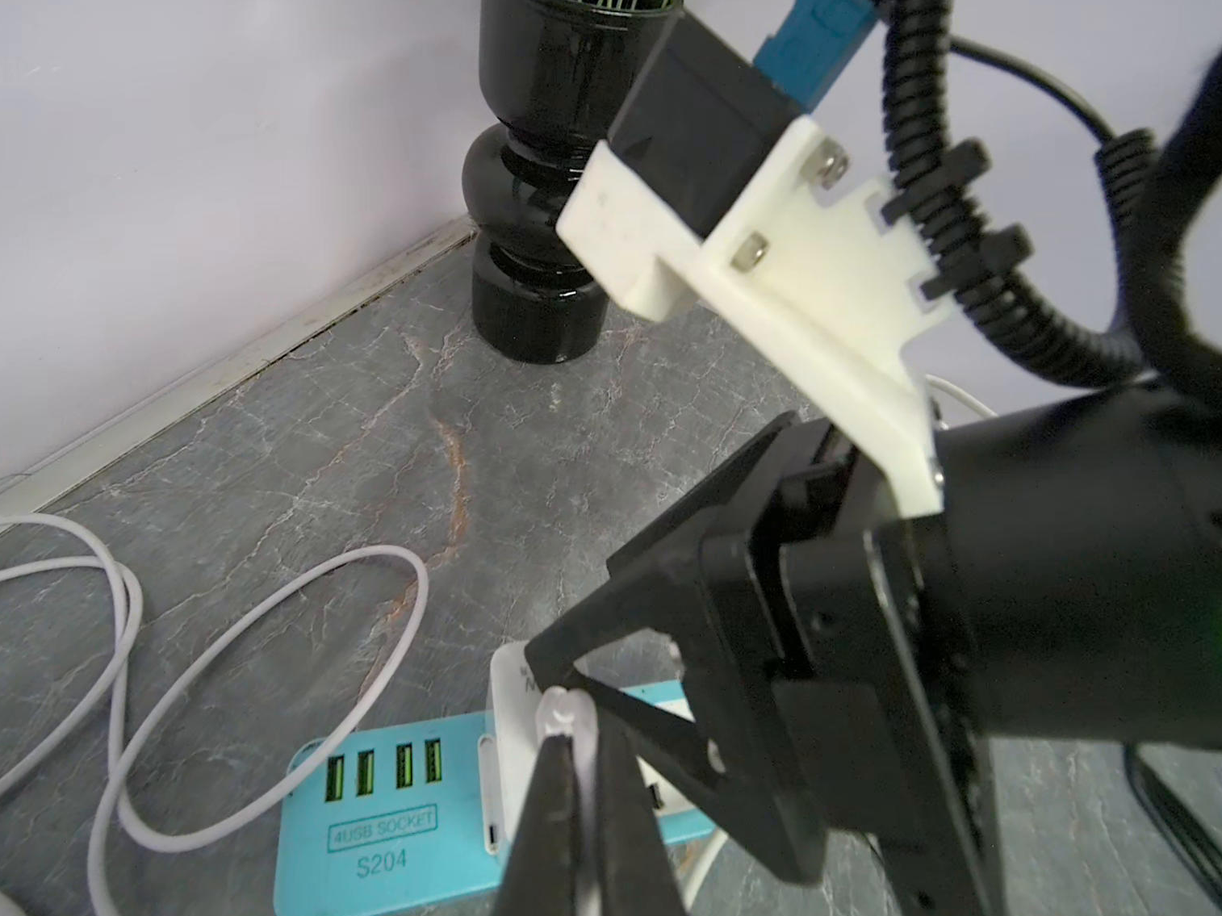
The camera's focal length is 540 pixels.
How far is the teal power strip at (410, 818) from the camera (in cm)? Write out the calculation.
True span ≈ 6.2 cm
Edges: (279, 840), (483, 807)
Span in the image = √((483 - 279)² + (840 - 807)²) = 207 px
Depth = focal length × true span / span in the image = 540 × 6.2 / 207 = 16.2 cm
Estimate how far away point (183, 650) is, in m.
0.222
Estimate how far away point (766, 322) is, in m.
0.093
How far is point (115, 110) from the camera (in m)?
0.238
